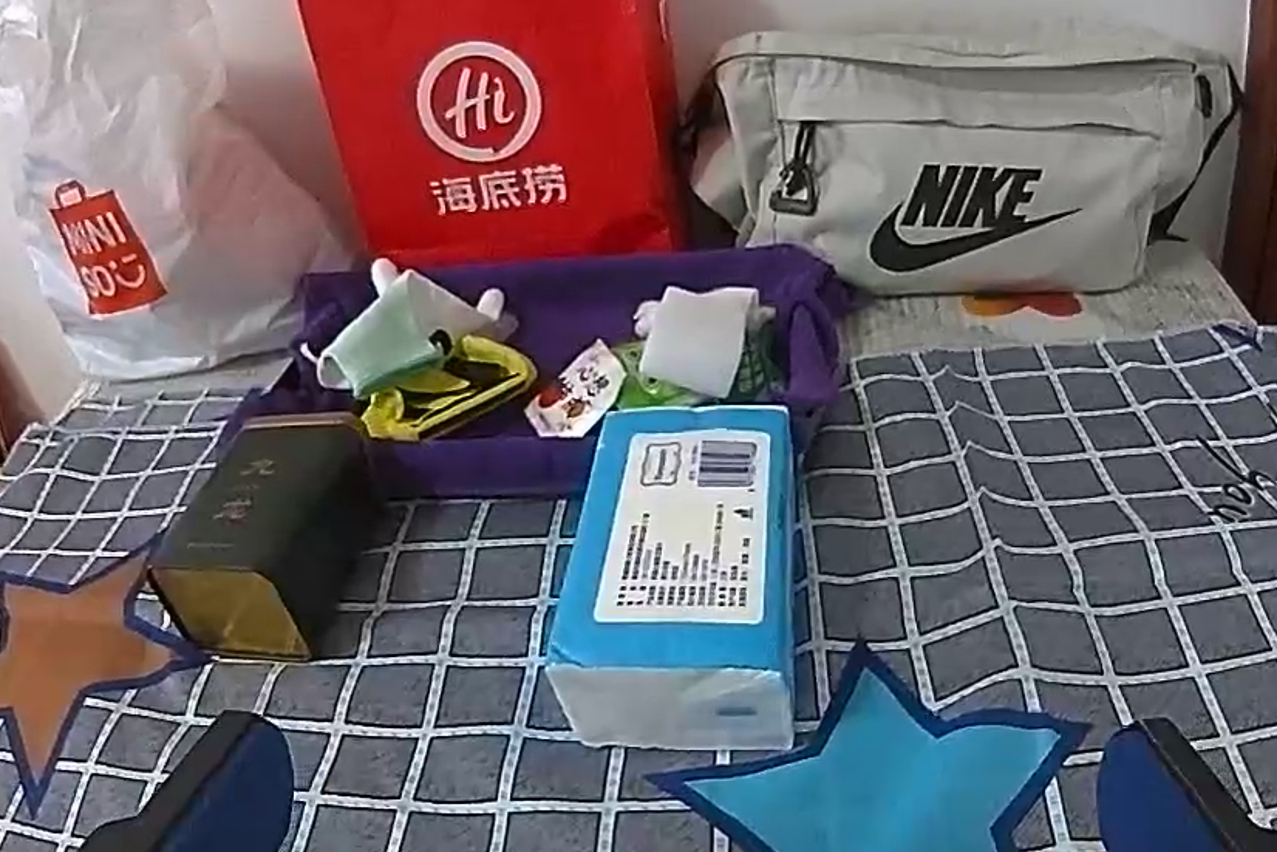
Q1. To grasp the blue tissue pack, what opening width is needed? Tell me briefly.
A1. I'd put it at 0.088 meters.

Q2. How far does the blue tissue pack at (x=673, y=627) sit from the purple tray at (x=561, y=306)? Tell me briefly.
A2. Roughly 0.352 meters in a straight line.

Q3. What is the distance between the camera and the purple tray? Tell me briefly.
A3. 0.647 meters or so.

